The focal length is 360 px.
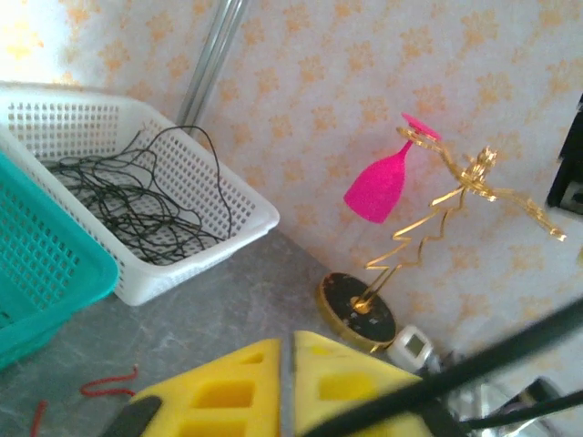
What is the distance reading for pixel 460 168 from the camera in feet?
1.570

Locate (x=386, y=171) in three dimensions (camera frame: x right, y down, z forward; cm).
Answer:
(16.0, -7.7, 57.6)

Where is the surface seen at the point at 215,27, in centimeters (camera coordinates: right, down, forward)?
(-14.0, -37.6, 69.7)

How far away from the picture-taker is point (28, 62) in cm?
47.9

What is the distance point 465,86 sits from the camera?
57.0 cm

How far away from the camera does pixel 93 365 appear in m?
0.346

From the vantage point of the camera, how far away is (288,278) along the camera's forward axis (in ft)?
1.997

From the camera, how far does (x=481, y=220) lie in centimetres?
60.7

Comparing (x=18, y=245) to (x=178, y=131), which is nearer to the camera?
(x=18, y=245)

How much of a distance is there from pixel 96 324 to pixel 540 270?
0.659m

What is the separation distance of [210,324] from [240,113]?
46.8cm

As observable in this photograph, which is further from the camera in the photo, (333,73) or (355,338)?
(333,73)

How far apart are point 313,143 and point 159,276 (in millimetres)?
453

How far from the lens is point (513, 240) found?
0.594 meters

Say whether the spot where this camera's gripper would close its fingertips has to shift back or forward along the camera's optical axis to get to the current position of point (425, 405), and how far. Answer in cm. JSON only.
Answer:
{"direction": "back", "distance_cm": 3.6}

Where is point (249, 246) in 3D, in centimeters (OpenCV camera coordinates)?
(-6.6, 4.7, 62.5)

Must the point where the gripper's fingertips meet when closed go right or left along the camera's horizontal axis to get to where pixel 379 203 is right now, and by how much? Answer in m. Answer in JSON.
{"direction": "right", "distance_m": 0.151}

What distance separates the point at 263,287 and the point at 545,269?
46.4 centimetres

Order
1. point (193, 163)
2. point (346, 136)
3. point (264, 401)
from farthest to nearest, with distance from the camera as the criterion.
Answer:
point (346, 136), point (193, 163), point (264, 401)

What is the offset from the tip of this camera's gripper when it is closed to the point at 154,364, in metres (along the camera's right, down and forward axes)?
(-0.142, 0.119, 0.283)

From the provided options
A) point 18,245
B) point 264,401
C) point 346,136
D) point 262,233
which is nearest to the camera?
point 264,401

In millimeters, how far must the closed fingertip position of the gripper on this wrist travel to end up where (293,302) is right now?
482

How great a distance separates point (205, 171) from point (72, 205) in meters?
0.249

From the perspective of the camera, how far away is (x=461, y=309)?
660 mm

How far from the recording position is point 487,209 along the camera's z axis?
1.964ft

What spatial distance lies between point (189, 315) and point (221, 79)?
516mm

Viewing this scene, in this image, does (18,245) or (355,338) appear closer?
(18,245)
